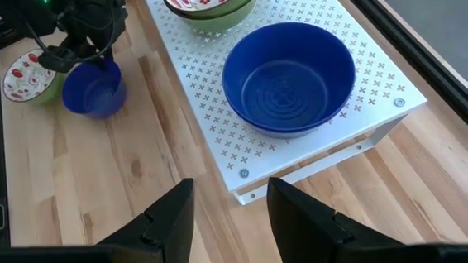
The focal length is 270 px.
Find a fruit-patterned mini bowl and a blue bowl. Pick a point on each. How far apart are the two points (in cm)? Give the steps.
Fruit-patterned mini bowl: at (33, 83), depth ≈ 56.1 cm
Blue bowl: at (93, 91), depth ≈ 52.0 cm
Difference in the image plane ≈ 14.9 cm
Depth difference = 56.1 - 52.0 = 4.1 cm
Distance = √(difference in the image plane² + depth difference²) = √(14.9² + 4.1²) = 15.5 cm
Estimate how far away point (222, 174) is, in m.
0.28
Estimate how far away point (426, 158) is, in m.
0.37
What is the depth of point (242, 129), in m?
0.29
